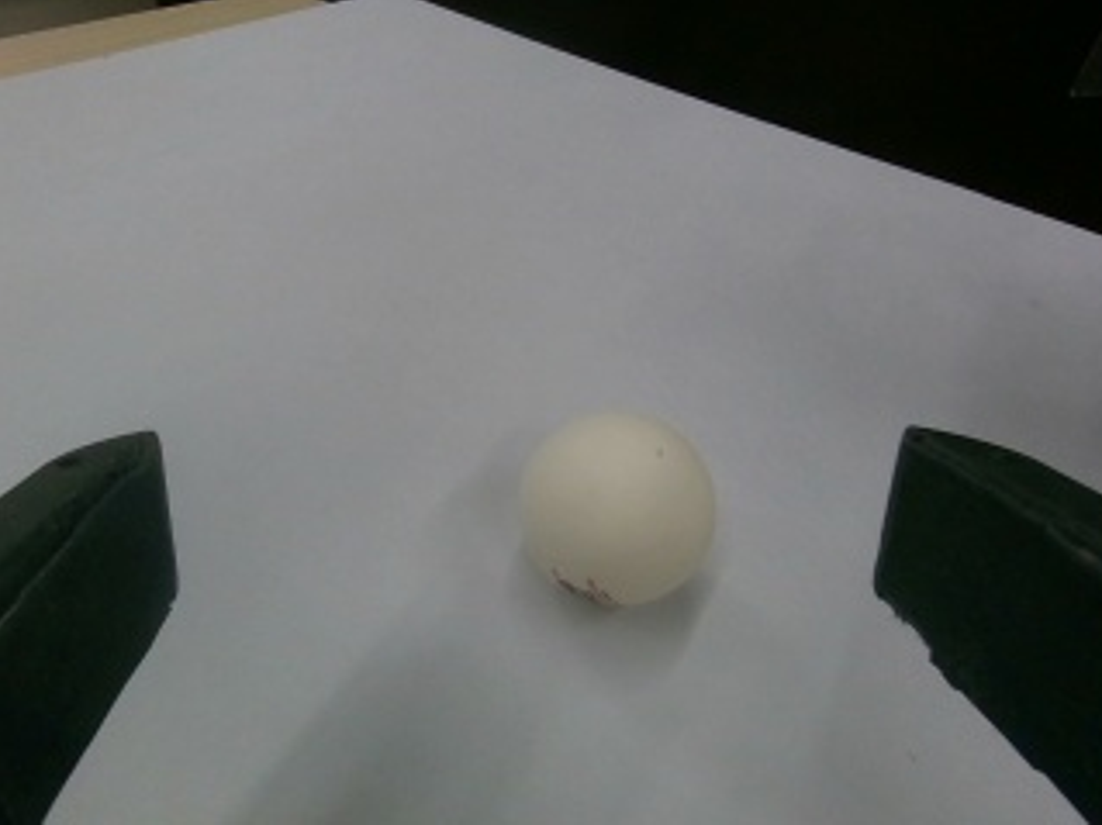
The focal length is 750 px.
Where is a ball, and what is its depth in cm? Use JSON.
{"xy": [616, 509], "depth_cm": 14.0}
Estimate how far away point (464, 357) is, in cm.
22.0
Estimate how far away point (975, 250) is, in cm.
30.5
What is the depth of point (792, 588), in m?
0.174
